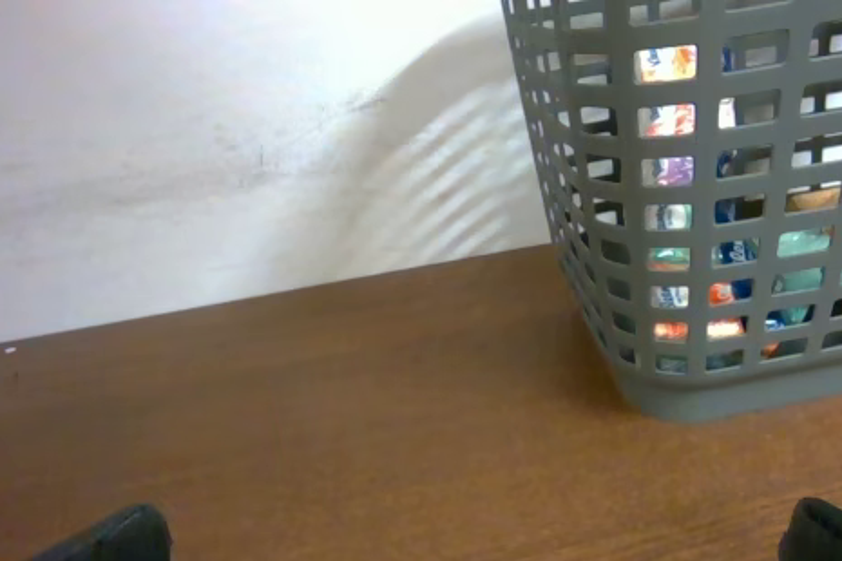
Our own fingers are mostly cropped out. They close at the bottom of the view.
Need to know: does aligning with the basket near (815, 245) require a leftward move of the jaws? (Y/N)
N

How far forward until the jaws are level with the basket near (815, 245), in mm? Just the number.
210

